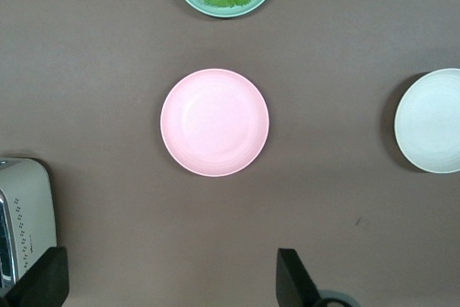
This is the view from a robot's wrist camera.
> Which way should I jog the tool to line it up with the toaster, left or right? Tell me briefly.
My answer: left.
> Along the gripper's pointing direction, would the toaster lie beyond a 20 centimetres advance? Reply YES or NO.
YES.
